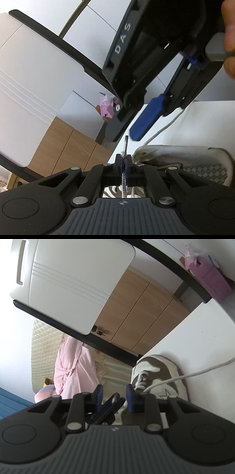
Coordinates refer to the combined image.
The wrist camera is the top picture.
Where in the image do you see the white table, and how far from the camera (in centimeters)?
[232, 125], 20.9 centimeters

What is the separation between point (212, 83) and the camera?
0.492 meters

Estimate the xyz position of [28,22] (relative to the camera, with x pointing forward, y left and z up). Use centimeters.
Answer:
(30.5, 26.5, 28.2)

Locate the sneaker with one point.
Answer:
[193,164]

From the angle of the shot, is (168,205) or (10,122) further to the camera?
(10,122)

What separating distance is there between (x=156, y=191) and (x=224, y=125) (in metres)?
0.242

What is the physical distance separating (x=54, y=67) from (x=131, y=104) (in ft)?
0.978

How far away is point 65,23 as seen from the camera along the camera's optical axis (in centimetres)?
53.4

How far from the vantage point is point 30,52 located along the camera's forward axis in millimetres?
325

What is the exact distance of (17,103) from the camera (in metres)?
0.318

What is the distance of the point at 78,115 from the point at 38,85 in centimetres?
86.5

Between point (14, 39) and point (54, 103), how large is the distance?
239 millimetres

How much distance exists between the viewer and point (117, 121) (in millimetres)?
187

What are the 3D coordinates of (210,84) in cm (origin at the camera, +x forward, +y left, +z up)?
(50.6, -38.3, 13.9)

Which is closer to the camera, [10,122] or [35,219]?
[35,219]

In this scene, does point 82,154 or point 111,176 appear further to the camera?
point 82,154

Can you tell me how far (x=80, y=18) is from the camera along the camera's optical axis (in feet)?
1.587

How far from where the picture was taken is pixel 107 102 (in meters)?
0.886

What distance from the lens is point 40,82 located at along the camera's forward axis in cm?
34.6
